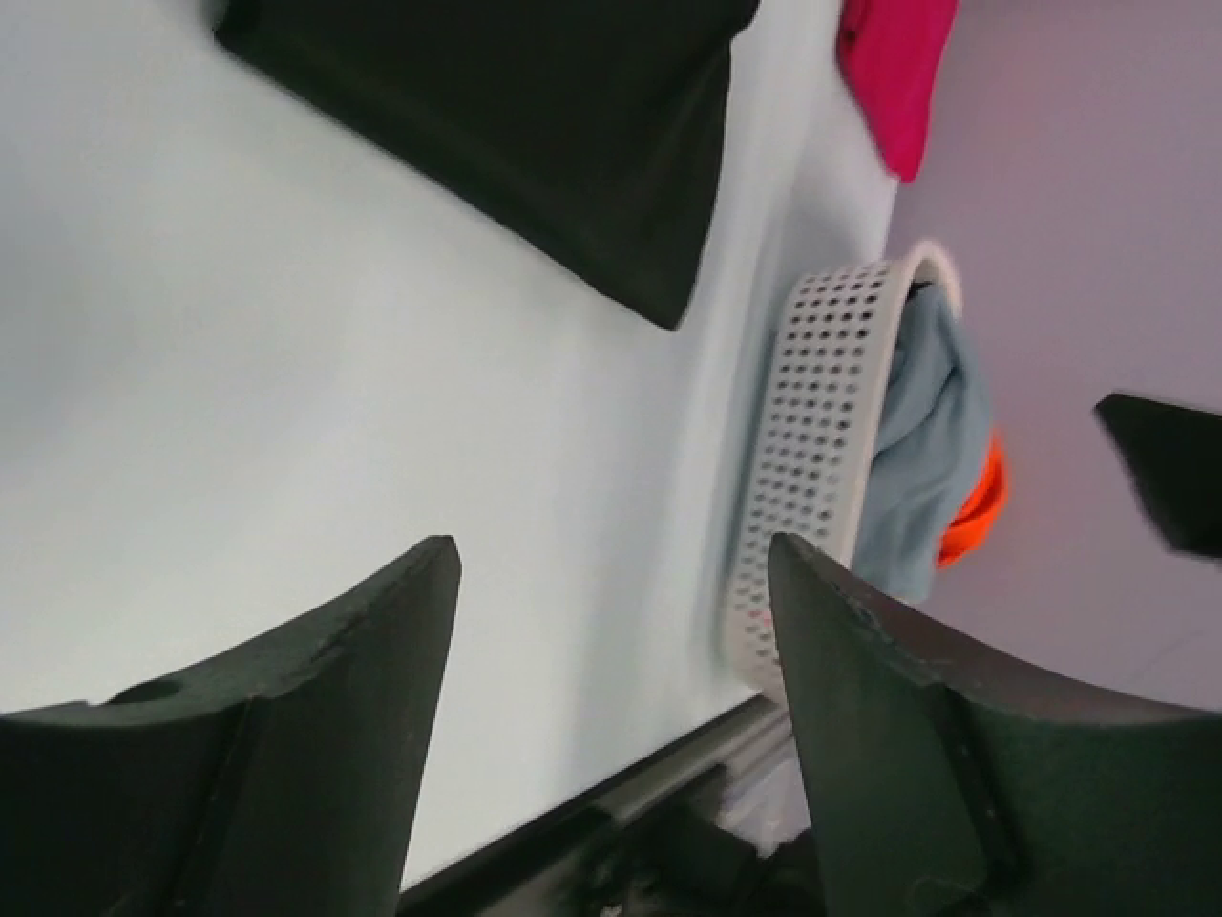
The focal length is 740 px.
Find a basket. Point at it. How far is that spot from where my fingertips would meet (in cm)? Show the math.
Where the fingertips would meet: at (604, 550), depth ≈ 14.9 cm
Basket: at (821, 440), depth ≈ 47.9 cm
Ahead = object depth - fingertip depth = 47.9 - 14.9 = 33.0 cm
Right of the fingertips ≈ 13.6 cm
Down from the fingertips ≈ -3.2 cm
Distance = √(ahead² + right² + down²) = √(33.0² + 13.6² + (-3.2)²) = 35.8 cm
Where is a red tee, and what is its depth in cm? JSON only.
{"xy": [894, 58], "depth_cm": 57.2}
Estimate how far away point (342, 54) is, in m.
0.201
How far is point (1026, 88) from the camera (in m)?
0.680
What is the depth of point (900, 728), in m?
0.083
